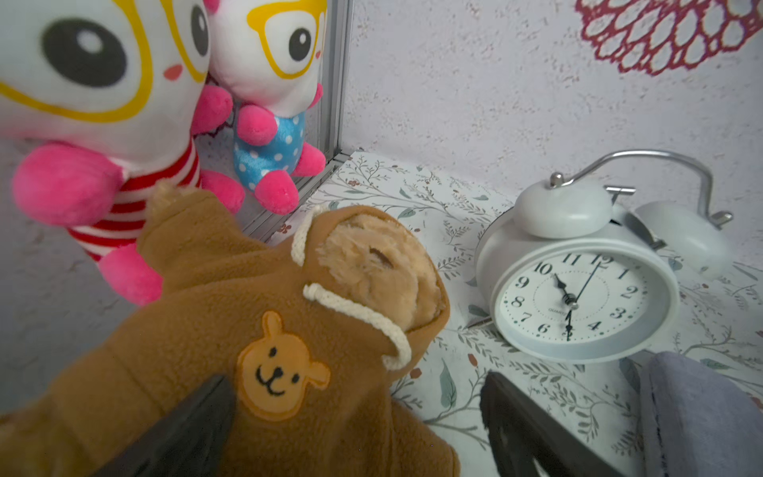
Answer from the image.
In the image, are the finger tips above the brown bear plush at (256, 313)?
No
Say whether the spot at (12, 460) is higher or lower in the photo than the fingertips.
Lower
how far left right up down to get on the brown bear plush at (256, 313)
Left 1.8 in, then up 0.4 in
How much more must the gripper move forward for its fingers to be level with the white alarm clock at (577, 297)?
Around 3.0 in
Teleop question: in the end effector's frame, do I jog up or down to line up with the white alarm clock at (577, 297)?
Down
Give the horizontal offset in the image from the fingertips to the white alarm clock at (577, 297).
Right 5.5 in
